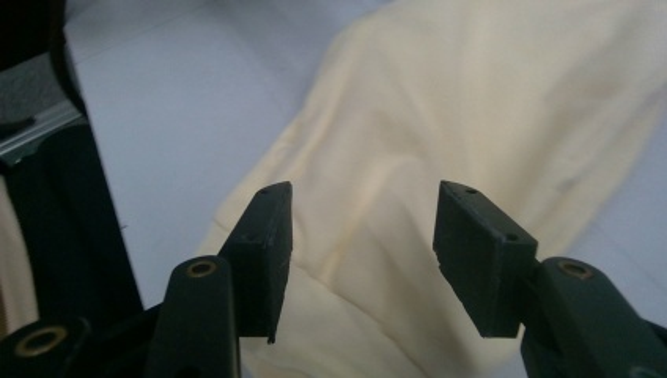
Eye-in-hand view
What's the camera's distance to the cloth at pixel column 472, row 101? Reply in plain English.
The distance from the camera to the cloth at pixel column 472, row 101 is 0.180 metres.
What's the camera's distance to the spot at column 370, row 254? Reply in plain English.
The distance from the camera to the spot at column 370, row 254 is 0.165 metres.
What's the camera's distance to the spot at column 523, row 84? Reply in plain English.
The distance from the camera to the spot at column 523, row 84 is 0.184 metres.
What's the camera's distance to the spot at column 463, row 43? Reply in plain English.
The distance from the camera to the spot at column 463, row 43 is 0.200 metres.
